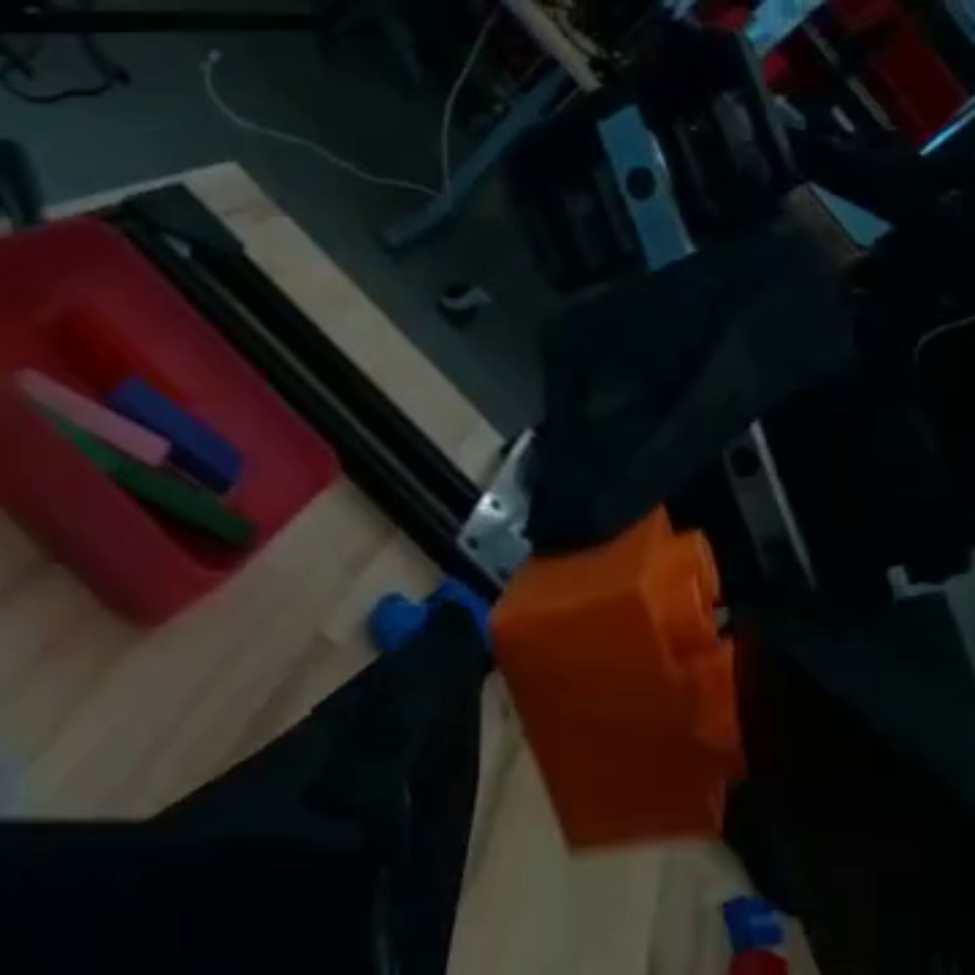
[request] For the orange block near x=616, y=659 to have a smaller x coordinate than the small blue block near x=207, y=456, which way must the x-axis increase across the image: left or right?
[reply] Left
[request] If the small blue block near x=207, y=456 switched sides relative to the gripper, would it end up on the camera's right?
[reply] Yes
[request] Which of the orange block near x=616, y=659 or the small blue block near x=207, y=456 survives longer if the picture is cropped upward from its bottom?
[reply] The small blue block
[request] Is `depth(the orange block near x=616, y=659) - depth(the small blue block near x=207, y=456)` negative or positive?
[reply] Negative
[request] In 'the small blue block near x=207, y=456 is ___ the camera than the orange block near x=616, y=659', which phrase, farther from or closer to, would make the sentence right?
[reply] Farther from
